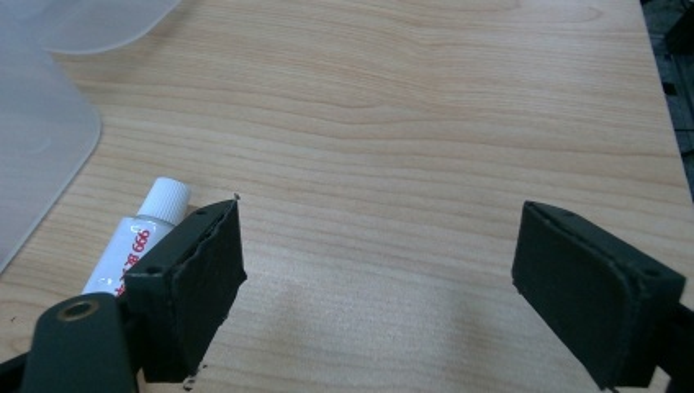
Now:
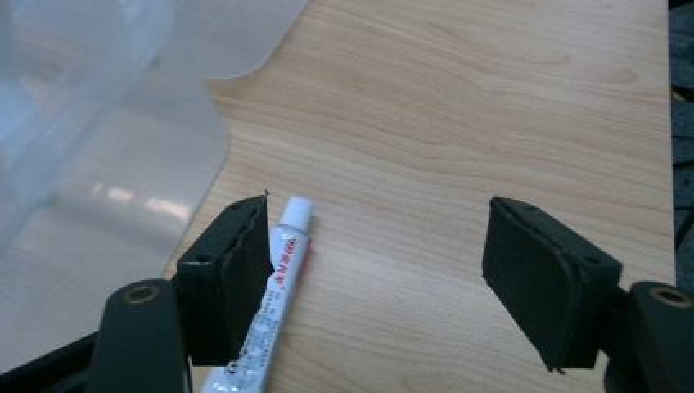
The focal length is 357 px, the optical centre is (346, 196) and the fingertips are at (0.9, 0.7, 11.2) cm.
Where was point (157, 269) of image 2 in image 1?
out of view
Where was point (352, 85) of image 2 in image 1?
[261, 55]
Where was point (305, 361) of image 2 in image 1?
out of view
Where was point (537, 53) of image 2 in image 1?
[482, 1]
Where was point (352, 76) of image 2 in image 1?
[261, 45]
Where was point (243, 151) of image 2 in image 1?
[118, 140]
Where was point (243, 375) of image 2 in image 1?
out of view
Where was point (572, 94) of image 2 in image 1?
[528, 38]
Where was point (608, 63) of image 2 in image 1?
[566, 3]
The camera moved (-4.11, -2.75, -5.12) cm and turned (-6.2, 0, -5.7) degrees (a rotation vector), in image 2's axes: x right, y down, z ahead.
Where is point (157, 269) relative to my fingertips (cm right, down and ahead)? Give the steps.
Match in image 1: out of view, so can't triangulate
Estimated depth ≈ 18.2 cm
Right of the camera = (x - centre x) × depth / focal length = (157 - 346) × 18.2 / 357 = -9.6 cm
Down from the camera = (y - centre y) × depth / focal length = (269 - 196) × 18.2 / 357 = 3.7 cm
Offset = (right, down, depth) - fingertips = (-9.6, 3.7, 18.2) - (0.9, 0.7, 11.2) = (-10.5, 3.0, 7.0) cm
Between the fingers? no
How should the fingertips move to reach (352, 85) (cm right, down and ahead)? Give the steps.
Match in image 1: (261, 55)
Lens distortion: small
Without the rotation = (261, 55) rotated by (6.2, 0, 5.7) degrees = (274, 0)
Disparity in y = 0 - 85 = -85 px
Pixels from centre = 0 - 196 = -196 px
Depth = (focal length × move down - pixels from centre × move ahead) / disparity = (357 × (-2.75) - (-196) × (-5.12)) / (-85) = (-981.75 - 1003.52) / (-85) = -1985.27 / (-85) = 23.4 cm
Right of the camera = (x - centre x) × depth / focal length = (352 - 346) × 23.4 / 357 = 0.4 cm
Down from the camera = (y - centre y) × depth / focal length = (85 - 196) × 23.4 / 357 = -7.3 cm
Offset = (right, down, depth) - fingertips = (0.4, -7.3, 23.4) - (0.9, 0.7, 11.2) = (-0.5, -8.0, 12.2) cm
Between the fingers? no
